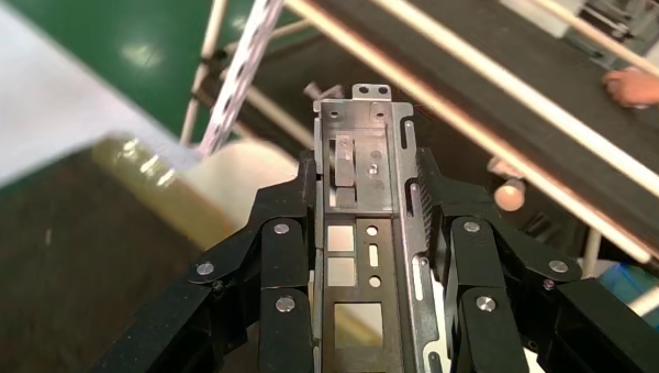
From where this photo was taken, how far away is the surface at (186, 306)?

Depth: 97 mm.

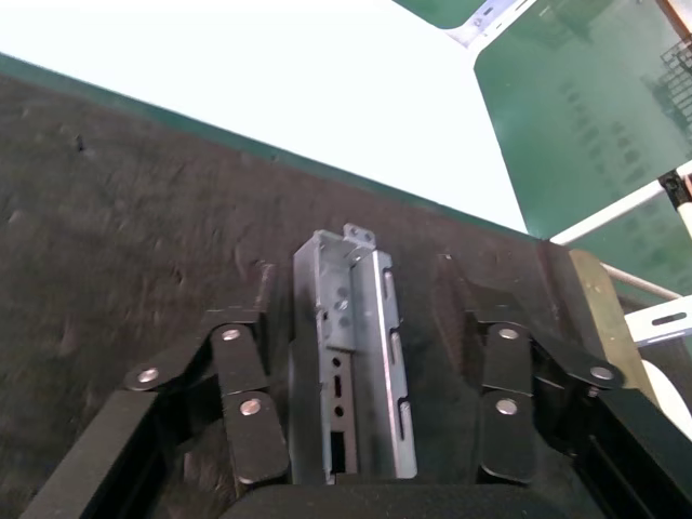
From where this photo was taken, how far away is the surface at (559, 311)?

Depth: 271 mm.

